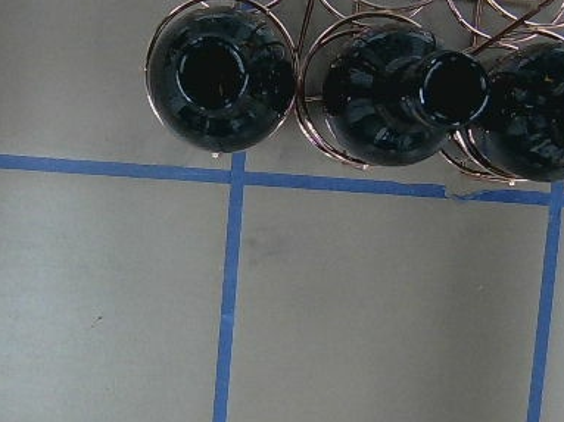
Operator: Is the spot at 393,224 in excess of 80 centimetres from the lens? Write 1 for yes and 0 for no.
Robot: 0
Operator: Work out how far the spot at 505,166 is from the spot at 108,140. (in cm)
Robot: 28 centimetres
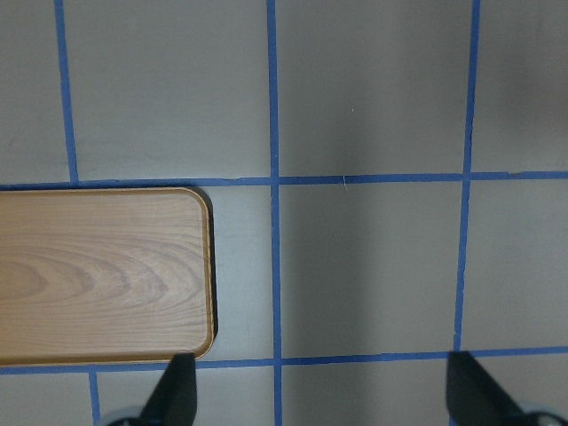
Operator: Is the wooden tray seen at 98,275 in excess of 27 centimetres from the lens? Write 1 for yes and 0 for no.
Robot: 1
Operator: Work out how far the wooden tray seen at 98,275 is from the spot at 184,396. (in cm)
Robot: 44 centimetres
